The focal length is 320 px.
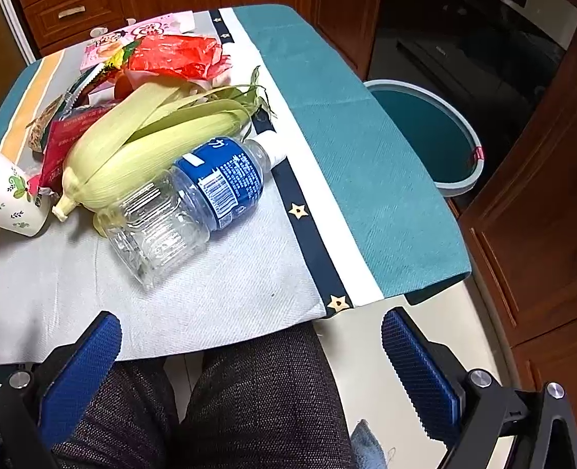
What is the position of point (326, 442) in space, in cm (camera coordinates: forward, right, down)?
(21.2, 3.5, 16.6)

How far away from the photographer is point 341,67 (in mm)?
393

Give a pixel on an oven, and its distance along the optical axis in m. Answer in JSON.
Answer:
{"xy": [476, 22], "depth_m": 0.466}

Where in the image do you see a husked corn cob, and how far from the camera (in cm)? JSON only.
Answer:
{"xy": [153, 140], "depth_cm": 22.4}

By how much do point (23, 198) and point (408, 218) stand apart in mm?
349

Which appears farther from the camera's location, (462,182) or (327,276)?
(462,182)

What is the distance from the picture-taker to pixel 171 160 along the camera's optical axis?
0.769 feet

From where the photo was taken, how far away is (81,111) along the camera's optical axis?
0.193m

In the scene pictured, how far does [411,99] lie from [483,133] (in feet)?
0.797

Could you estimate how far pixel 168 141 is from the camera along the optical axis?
23.2 cm

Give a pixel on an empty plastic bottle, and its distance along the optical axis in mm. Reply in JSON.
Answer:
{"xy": [194, 207], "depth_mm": 205}

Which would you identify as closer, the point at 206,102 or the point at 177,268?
the point at 177,268

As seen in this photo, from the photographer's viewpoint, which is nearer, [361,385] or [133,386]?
[133,386]

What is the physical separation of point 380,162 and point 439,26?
578mm

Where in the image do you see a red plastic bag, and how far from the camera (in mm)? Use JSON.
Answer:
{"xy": [173, 56], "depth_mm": 243}

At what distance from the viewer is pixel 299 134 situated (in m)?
0.319

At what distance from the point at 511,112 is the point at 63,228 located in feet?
2.466

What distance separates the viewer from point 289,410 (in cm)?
23.1

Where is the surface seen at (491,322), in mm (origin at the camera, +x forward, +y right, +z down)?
(713, 566, 241)

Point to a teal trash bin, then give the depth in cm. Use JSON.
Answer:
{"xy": [430, 135], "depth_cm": 52.2}

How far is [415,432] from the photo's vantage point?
0.574 metres

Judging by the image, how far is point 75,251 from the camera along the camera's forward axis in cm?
23.5
